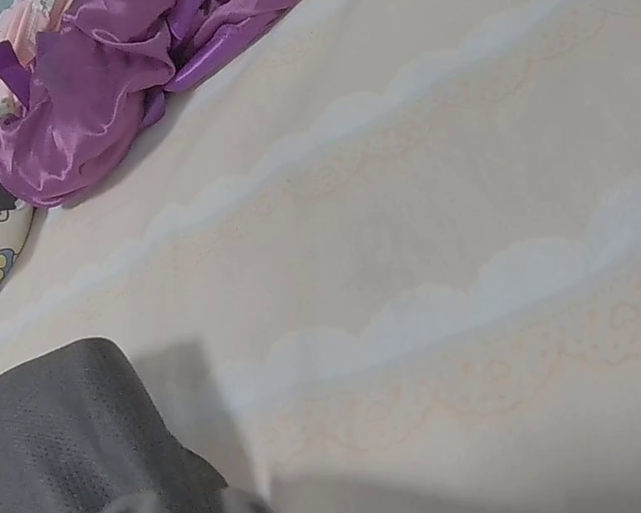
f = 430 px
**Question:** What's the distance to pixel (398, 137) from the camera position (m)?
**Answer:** 0.136 m.

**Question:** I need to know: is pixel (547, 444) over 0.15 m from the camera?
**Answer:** No.

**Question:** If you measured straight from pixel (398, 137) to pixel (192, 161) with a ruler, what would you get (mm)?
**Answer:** 95 mm.

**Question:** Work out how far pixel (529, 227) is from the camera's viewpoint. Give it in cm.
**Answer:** 10.5 cm.

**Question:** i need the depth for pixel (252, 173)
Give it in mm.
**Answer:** 162 mm.

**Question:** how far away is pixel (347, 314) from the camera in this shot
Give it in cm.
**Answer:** 11.8 cm.

